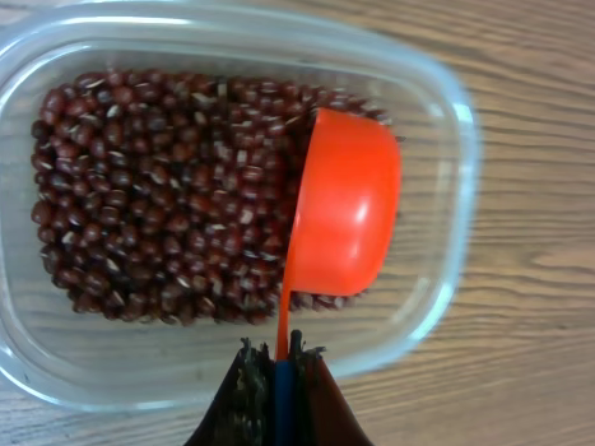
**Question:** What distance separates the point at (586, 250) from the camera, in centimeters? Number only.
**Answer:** 30.4

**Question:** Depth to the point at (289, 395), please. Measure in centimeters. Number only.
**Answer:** 7.7

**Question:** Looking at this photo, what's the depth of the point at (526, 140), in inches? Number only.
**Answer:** 10.0

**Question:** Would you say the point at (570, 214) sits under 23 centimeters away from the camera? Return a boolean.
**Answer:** False

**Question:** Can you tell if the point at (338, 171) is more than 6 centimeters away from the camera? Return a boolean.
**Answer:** True

